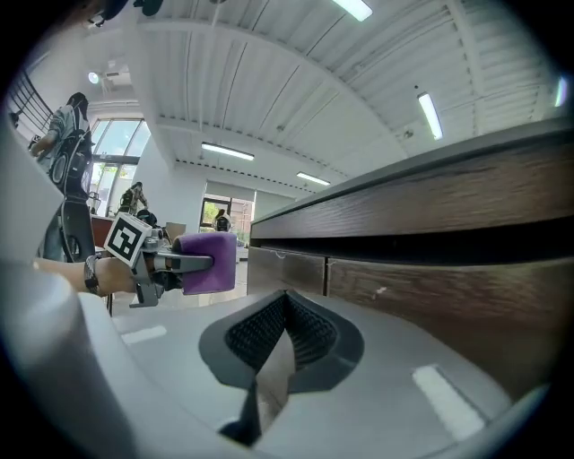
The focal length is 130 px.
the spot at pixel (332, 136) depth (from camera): 255 cm.
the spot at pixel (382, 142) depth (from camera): 242 cm.
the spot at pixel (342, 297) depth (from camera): 14 cm.
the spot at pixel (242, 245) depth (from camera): 460 cm.
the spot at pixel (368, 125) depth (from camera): 207 cm.
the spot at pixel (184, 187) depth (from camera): 367 cm.
